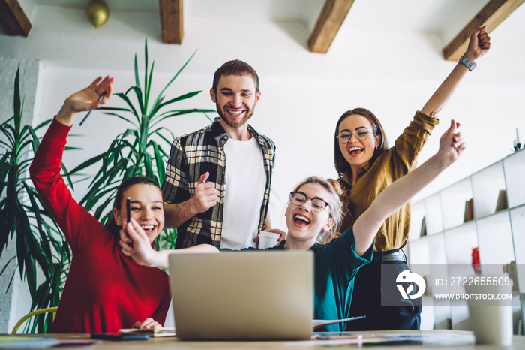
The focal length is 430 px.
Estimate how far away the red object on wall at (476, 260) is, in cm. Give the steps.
Endpoints: (474, 247), (477, 274)
Actual span: about 26.5 cm
Span in pixels = sqrt((477 - 474)^2 + (274 - 247)^2) = 27 px
Distance from the camera = focal length * actual span / span in pixels = 430 * 26.5 / 27 = 422.0 cm
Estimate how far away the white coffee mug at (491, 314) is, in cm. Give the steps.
Endpoints: (488, 276), (489, 344)
Actual span: about 12.7 cm
Span in pixels = sqrt((489 - 488)^2 + (344 - 276)^2) = 68 px
Distance from the camera = focal length * actual span / span in pixels = 430 * 12.7 / 68 = 80.3 cm
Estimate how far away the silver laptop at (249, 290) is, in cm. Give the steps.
Endpoints: (171, 293), (314, 293)
Actual span: about 25.1 cm
Span in pixels = 314 - 171 = 143 px
Distance from the camera = focal length * actual span / span in pixels = 430 * 25.1 / 143 = 75.5 cm
